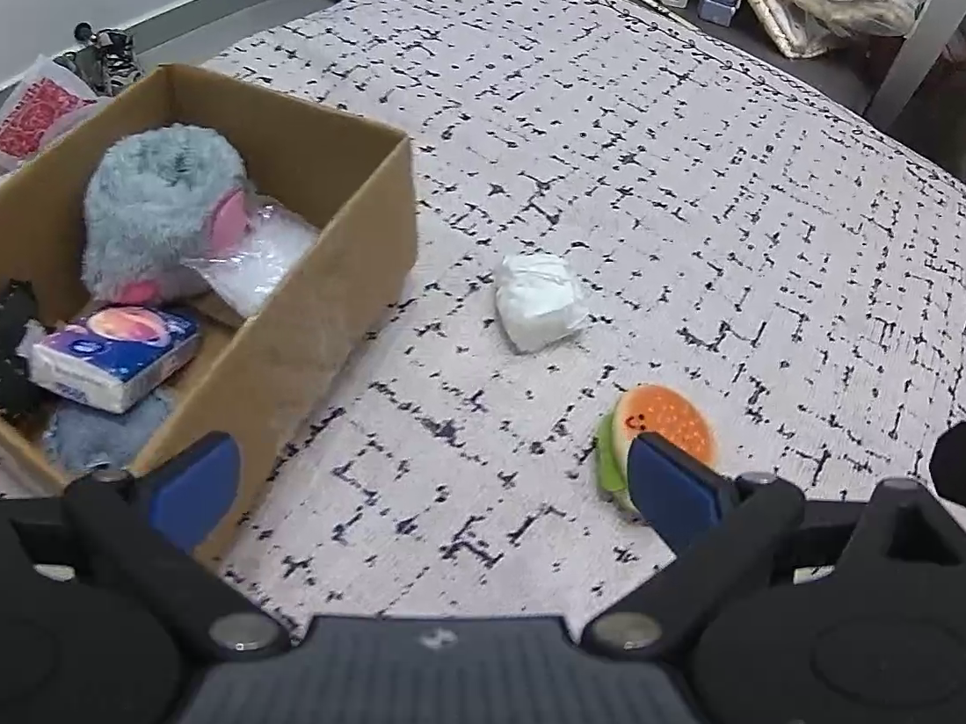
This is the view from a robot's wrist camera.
With x counting up from the image's left edge, would assigning the white wrapped soft pack near <537, 300>'s x to the grey-blue fluffy toy by mistake give an x that is too large or too small?
too large
To guide a person at the camera from the tissue pack near <115, 358> to the white wrapped soft pack near <537, 300>, do I say go left or right?
right
